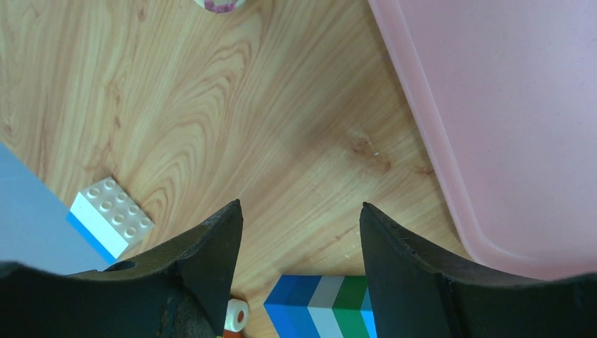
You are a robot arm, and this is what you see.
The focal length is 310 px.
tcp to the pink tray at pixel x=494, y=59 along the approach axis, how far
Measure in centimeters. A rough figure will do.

4

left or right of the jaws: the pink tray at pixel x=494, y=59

right

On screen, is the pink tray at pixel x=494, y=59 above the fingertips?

yes

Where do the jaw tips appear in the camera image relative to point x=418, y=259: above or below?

above

